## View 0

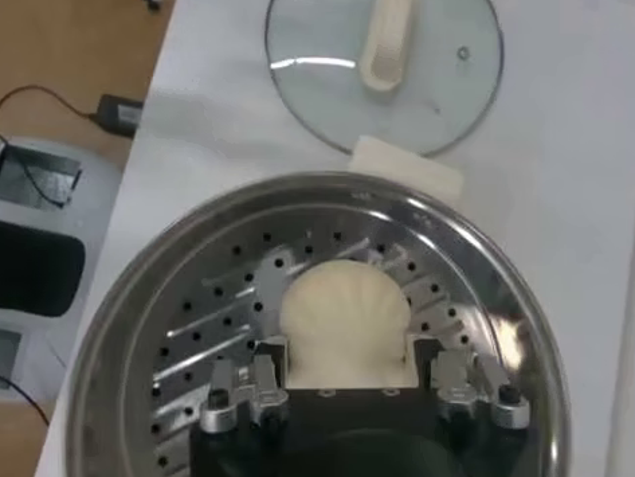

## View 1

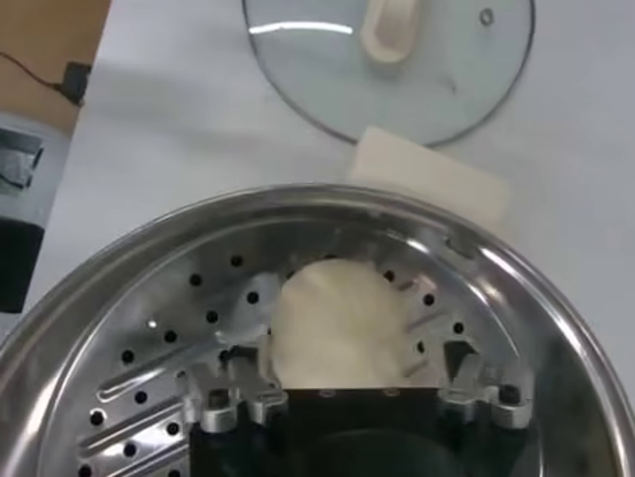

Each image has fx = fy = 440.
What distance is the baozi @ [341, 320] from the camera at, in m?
About 0.244 m.
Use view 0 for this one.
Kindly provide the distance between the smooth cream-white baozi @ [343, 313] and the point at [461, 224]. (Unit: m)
roughly 0.099 m
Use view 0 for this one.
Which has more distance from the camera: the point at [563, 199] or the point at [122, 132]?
The point at [122, 132] is the farther one.
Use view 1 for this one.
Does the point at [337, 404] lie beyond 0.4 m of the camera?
no
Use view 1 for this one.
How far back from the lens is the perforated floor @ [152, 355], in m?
The camera is 0.242 m from the perforated floor @ [152, 355].
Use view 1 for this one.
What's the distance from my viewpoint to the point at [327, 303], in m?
Approximately 0.248 m.
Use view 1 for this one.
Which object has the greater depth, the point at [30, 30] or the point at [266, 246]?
The point at [30, 30], it's more distant.
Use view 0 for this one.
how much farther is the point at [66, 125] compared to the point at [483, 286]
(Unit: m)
About 0.941 m further away.
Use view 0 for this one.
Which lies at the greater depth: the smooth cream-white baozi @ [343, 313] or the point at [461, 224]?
Farther: the point at [461, 224]
